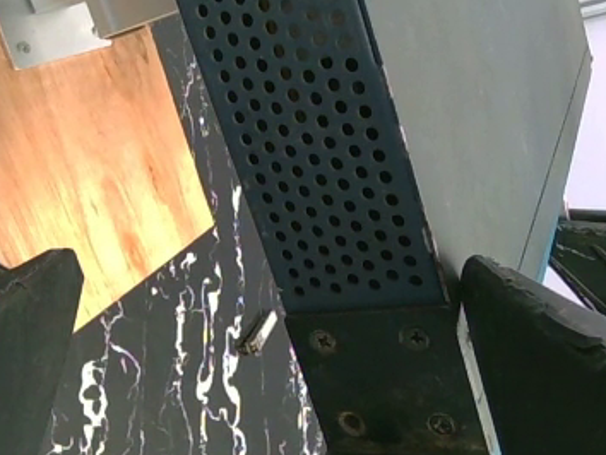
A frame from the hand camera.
Q: the depth at point (264, 442) (cm)?
A: 64.7
Q: Is point (81, 88) less than 30 cm from the camera?
A: no
Q: What's the camera depth reading for point (172, 300) (cm)?
A: 54.7
Q: From this vantage point, how far off is point (329, 360) (cm)?
A: 16.8
Q: Farther one, point (457, 60) or point (225, 445)?
A: point (225, 445)
Q: Find the depth of point (175, 89). Measure in cm.
A: 58.3
